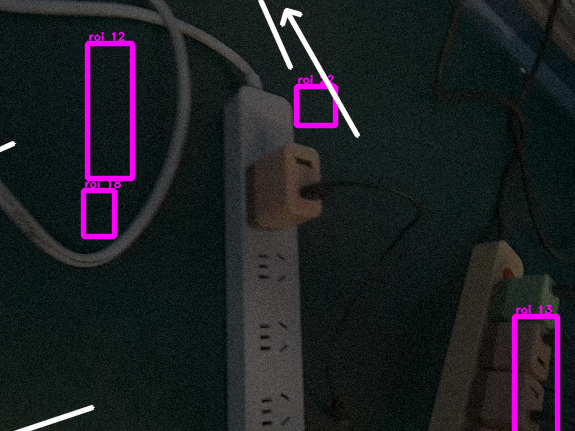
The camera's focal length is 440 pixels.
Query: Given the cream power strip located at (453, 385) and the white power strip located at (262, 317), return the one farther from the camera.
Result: The cream power strip
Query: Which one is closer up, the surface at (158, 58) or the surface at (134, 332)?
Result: The surface at (134, 332)
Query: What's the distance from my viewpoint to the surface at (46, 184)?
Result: Roughly 238 millimetres
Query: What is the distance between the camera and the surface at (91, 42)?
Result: Roughly 268 millimetres
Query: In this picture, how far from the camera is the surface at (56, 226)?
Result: Roughly 237 millimetres
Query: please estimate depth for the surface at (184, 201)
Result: Roughly 285 millimetres
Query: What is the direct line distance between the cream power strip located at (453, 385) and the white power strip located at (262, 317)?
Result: Roughly 207 millimetres
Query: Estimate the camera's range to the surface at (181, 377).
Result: Roughly 261 millimetres
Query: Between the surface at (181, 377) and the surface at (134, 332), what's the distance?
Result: Roughly 39 millimetres
